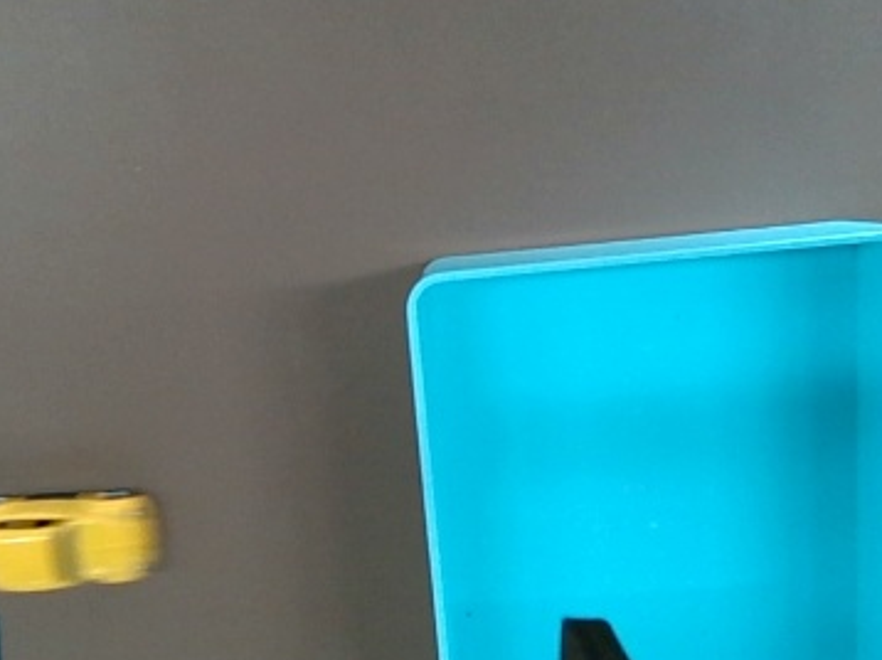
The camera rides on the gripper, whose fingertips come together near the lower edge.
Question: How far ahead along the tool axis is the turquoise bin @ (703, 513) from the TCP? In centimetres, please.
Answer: About 33 cm.

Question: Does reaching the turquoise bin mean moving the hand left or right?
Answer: Right.

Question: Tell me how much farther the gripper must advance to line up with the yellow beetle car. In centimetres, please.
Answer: About 33 cm.

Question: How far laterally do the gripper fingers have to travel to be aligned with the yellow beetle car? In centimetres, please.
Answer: Left by 14 cm.

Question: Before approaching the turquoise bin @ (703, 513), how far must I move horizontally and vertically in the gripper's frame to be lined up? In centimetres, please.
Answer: Right by 20 cm, down by 10 cm.

